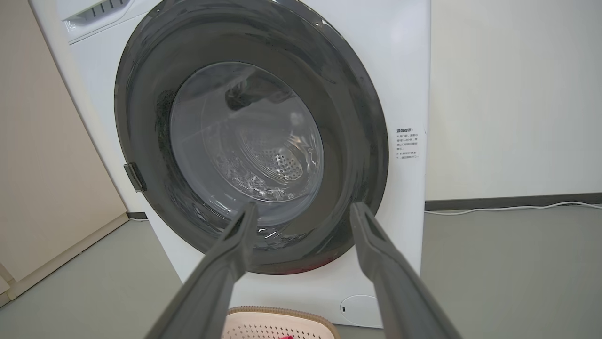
How far away from the viewer does the spot at x=93, y=157 sit? Answer in centimetres.
Approximately 92.6 cm
Give me the depth of the spot at x=375, y=204. Answer in centimetres.
Approximately 33.5 cm
farther from camera: the spot at x=155, y=212 or the spot at x=241, y=128?
The spot at x=155, y=212
30 cm — is the spot at x=454, y=100 closer than that to the camera? Reply YES or NO.
NO
